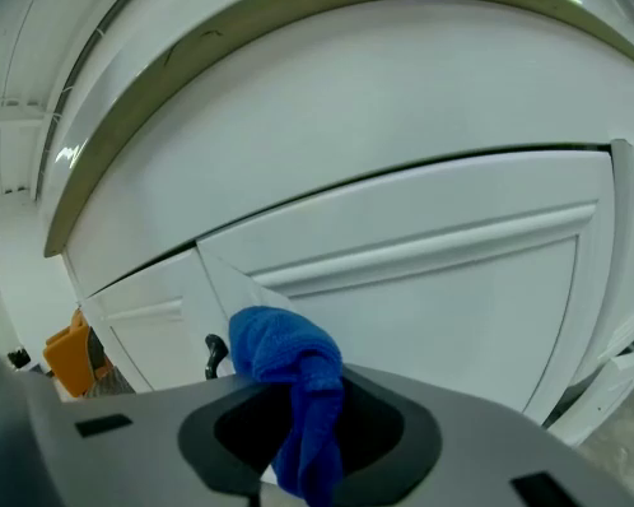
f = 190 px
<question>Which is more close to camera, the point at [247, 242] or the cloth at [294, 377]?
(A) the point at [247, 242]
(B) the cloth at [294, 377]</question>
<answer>(B)</answer>
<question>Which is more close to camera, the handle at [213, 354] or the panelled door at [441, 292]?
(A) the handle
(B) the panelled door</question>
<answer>(B)</answer>
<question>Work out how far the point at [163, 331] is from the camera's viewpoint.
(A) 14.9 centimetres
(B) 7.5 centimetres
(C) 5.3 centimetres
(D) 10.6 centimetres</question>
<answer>(A)</answer>
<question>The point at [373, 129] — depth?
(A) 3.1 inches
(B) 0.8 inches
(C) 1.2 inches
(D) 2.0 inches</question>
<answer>(A)</answer>
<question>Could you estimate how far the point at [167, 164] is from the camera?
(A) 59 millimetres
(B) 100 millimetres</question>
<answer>(B)</answer>
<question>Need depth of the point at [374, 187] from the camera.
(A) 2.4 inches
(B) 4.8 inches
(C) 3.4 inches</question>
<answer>(C)</answer>
